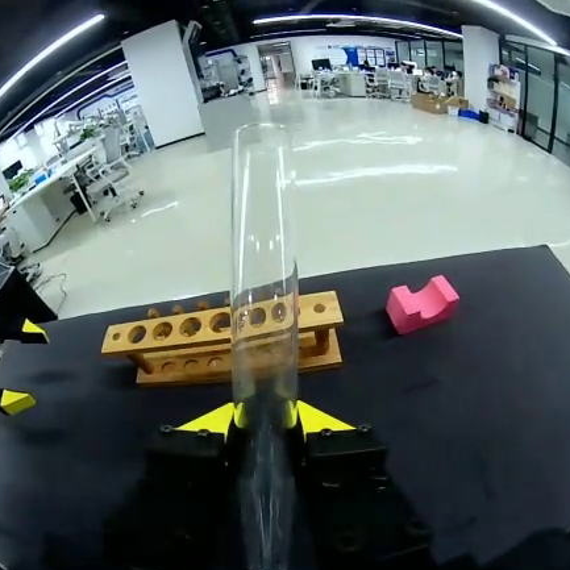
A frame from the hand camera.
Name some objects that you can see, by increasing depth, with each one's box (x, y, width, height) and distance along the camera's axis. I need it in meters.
pink plastic block: [386, 275, 73, 59]; 0.275 m
wooden test tube rack: [101, 291, 243, 96]; 0.305 m
office chair: [86, 126, 59, 96]; 2.498 m
cardboard box: [411, 93, 58, 22]; 3.894 m
office chair: [388, 71, 23, 30]; 4.248 m
office chair: [373, 67, 17, 30]; 4.271 m
office chair: [365, 71, 11, 26]; 4.564 m
white desk: [334, 71, 32, 26]; 4.588 m
office chair: [316, 72, 25, 25]; 4.726 m

